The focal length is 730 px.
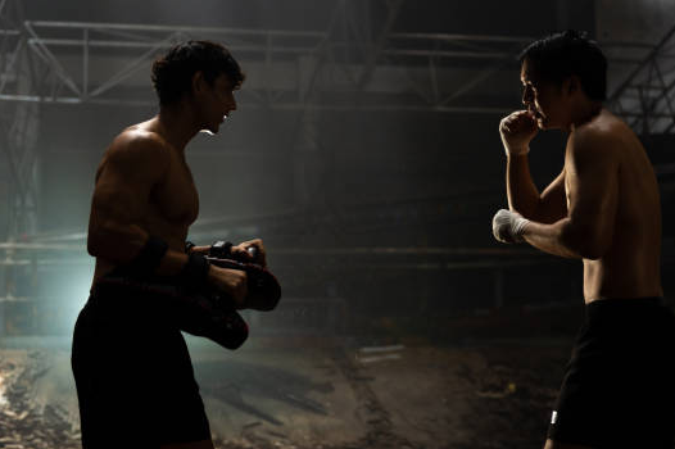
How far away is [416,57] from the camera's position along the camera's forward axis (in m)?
13.9

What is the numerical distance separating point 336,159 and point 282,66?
200 centimetres

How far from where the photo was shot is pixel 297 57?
43.6 feet

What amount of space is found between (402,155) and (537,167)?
2589 millimetres

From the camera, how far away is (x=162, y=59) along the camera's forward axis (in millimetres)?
2739

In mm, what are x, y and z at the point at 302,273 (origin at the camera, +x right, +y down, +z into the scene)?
(-502, 704, 10475)

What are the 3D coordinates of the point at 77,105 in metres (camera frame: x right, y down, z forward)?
(-4.83, -2.20, 13.68)

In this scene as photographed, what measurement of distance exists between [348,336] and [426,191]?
524cm

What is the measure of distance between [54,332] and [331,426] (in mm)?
4758

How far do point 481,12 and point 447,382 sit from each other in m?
8.58

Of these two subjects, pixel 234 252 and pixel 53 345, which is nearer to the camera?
pixel 234 252

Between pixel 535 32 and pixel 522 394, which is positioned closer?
pixel 522 394

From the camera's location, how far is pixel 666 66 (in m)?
14.5

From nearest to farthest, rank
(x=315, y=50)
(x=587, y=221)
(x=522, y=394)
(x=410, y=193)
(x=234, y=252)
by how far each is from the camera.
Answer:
(x=587, y=221)
(x=234, y=252)
(x=522, y=394)
(x=315, y=50)
(x=410, y=193)

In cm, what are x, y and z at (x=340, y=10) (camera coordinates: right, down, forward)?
(5, -316, 1084)

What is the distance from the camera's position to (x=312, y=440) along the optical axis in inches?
261

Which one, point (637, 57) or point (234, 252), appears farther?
point (637, 57)

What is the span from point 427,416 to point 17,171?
7.94 metres

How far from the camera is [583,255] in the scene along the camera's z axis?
7.86ft

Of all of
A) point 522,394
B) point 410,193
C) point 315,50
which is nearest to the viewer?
point 522,394

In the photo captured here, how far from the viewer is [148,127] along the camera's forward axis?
2646 millimetres

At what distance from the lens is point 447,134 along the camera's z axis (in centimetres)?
1423

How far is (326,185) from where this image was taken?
13132mm
